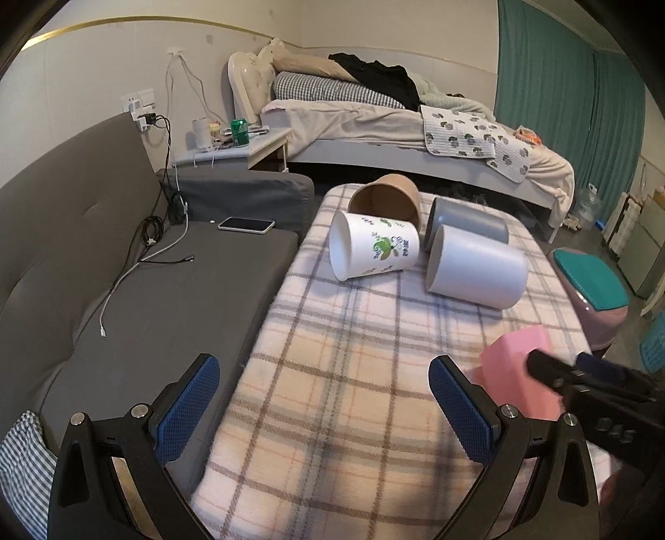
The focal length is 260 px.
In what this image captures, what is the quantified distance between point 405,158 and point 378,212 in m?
1.103

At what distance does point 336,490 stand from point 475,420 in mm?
119

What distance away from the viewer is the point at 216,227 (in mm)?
724

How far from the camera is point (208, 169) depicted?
0.734m

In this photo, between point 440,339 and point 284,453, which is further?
point 440,339

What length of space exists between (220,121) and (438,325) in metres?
1.436

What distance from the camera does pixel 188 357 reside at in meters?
0.417

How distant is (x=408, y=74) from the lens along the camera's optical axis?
1.230 metres

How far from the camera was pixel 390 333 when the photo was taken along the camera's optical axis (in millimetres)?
222

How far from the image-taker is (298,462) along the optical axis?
144mm

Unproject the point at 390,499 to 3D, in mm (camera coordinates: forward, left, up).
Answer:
(121, -45, -143)

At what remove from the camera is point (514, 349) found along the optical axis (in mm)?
137

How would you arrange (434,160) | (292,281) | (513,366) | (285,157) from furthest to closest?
(285,157)
(434,160)
(292,281)
(513,366)

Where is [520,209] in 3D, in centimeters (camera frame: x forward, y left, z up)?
(140.5, -145.7, 55.5)

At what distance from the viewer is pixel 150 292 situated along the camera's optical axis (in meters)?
0.530

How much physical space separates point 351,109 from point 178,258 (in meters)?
1.118

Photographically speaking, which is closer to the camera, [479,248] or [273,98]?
[479,248]

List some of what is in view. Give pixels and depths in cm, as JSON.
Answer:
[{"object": "pink cup", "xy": [515, 374], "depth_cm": 12.6}, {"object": "grey sofa", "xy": [124, 290], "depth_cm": 53.2}]
